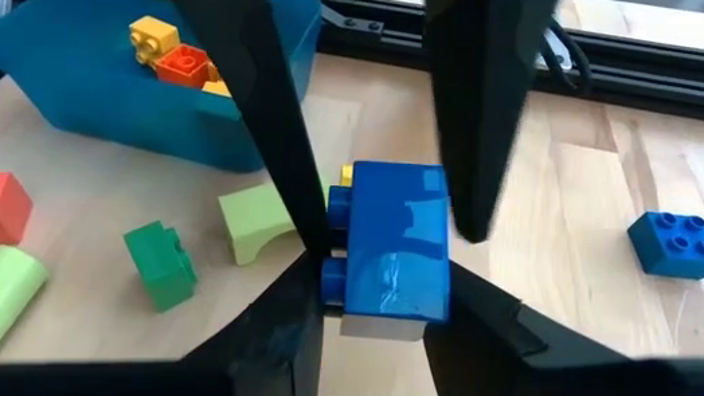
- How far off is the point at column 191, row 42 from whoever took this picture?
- Maybe 35.8 cm.
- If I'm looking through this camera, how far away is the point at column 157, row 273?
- The depth is 19.6 cm.
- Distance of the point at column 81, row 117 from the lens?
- It's 26.9 cm away.
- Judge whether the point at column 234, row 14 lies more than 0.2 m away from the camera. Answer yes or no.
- No.
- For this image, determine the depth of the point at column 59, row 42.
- Depth: 29.5 cm.
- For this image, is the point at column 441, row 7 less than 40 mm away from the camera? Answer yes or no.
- No.
